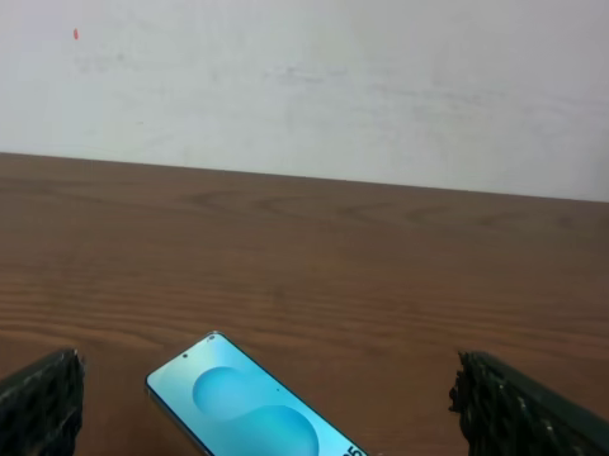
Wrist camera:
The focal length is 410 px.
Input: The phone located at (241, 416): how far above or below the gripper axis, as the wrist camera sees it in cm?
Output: 15.0 centimeters down.
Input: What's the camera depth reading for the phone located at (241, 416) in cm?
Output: 26.1 centimeters.
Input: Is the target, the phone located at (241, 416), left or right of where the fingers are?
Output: Left.
